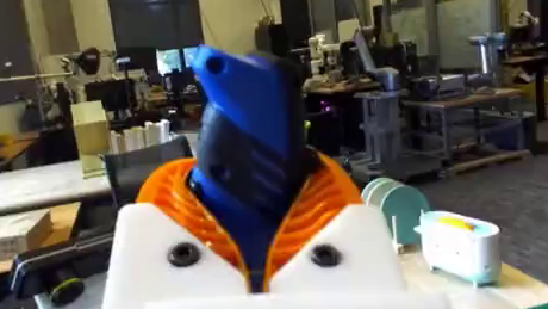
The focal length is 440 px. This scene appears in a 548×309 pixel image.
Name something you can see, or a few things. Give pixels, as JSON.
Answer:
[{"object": "blue screwdriver", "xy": [244, 147]}]

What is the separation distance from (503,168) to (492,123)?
49.0 cm

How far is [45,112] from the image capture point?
4278 mm

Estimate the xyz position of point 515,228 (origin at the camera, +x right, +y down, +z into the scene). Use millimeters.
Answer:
(1350, 412, 2558)

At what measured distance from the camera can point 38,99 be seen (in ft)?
13.920

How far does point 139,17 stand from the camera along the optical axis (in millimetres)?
5215

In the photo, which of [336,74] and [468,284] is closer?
[468,284]

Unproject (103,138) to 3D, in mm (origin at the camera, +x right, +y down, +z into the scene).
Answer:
(-1104, -100, 2763)

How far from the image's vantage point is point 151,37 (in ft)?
17.425

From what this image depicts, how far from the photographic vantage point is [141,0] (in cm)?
519.4

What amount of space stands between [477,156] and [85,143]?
2998mm

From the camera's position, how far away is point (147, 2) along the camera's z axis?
5.224 m

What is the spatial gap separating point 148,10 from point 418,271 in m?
5.209

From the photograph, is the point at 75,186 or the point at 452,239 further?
the point at 75,186

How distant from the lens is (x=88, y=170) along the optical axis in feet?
8.441

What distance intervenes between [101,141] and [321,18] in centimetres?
366.5

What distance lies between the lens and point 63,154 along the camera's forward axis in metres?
3.993

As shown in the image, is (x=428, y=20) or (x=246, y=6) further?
(x=246, y=6)
